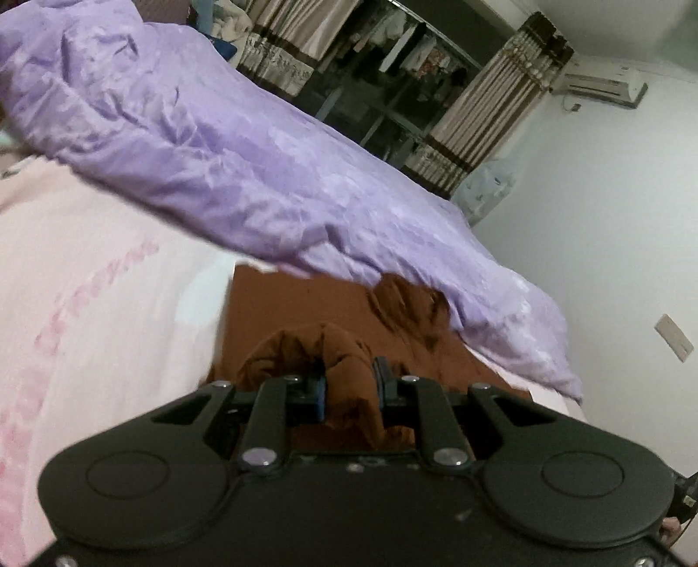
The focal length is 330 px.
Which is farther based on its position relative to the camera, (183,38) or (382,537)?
(183,38)

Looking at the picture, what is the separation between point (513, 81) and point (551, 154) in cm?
71.8

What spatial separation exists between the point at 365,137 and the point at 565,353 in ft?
10.138

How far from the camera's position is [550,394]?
2.529ft

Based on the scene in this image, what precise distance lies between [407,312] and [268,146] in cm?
45.7

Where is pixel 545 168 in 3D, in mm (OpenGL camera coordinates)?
(1487, 919, -2135)

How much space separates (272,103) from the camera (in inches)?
52.89

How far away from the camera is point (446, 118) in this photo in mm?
2350

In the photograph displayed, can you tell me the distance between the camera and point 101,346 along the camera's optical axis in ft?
0.735

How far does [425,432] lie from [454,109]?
2.776 m

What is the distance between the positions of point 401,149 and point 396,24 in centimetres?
128.3

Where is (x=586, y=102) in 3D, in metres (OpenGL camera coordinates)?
(1.900, 1.509, -1.870)

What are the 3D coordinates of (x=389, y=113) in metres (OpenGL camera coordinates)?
(0.347, 1.870, -3.189)

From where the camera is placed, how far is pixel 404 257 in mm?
634

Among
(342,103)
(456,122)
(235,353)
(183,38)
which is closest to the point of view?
(235,353)

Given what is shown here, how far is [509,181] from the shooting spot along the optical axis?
7.875 feet

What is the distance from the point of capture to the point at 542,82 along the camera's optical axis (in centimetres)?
212.6

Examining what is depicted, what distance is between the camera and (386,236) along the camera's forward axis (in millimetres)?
709

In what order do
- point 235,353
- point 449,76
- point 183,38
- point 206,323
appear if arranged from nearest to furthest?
point 235,353 < point 206,323 < point 183,38 < point 449,76

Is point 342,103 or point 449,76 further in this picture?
point 342,103

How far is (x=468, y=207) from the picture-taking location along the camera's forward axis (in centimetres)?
255.5

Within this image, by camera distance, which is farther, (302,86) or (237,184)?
(302,86)

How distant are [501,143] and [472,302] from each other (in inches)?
96.53
